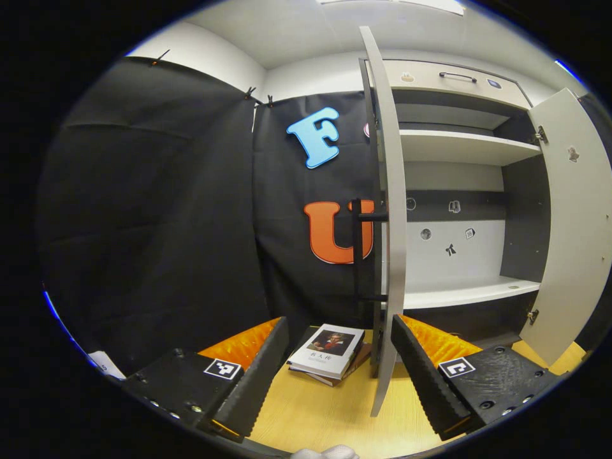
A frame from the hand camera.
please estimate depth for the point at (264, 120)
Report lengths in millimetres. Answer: 923 millimetres
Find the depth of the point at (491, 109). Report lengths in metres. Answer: 0.293 metres
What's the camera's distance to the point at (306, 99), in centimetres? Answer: 89.4 centimetres
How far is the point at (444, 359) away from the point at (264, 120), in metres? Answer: 1.162 metres
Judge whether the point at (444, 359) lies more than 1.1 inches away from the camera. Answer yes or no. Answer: yes
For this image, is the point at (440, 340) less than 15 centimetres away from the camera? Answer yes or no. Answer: yes
